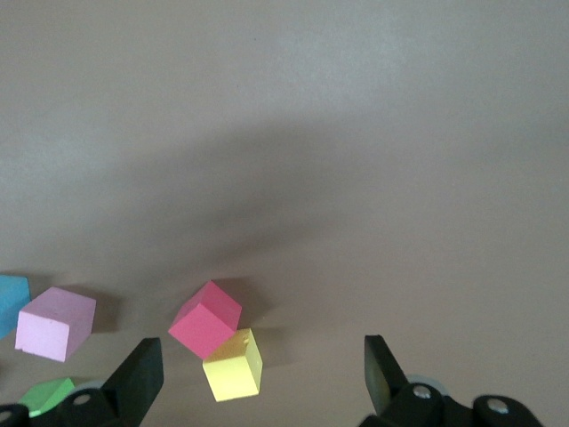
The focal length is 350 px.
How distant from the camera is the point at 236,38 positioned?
373 mm

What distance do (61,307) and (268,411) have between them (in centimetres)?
33.4

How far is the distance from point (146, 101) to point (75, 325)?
0.295 m

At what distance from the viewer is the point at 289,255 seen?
1.471 ft

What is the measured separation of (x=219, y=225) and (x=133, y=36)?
23.4cm

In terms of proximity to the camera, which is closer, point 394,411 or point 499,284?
point 394,411

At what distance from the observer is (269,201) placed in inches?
16.80

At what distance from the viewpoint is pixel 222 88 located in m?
0.389

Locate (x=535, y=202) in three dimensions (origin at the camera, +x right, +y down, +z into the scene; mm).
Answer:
(305, -16, 417)

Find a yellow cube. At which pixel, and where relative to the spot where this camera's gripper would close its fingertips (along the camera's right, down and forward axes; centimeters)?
(233, 365), offset (-5.6, 13.0, 26.9)

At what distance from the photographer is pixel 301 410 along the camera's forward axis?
52.7cm

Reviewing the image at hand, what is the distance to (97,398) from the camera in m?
0.103

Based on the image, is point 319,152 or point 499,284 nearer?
point 319,152

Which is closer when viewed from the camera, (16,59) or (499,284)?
(16,59)

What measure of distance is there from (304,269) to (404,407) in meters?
0.357

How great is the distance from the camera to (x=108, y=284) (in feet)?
1.539

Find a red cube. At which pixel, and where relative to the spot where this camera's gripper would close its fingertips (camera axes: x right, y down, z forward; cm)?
(205,318), offset (-8.6, 6.5, 24.9)

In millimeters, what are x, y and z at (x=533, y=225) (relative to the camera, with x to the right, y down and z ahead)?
(309, 13, 426)

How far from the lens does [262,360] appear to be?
0.501 metres
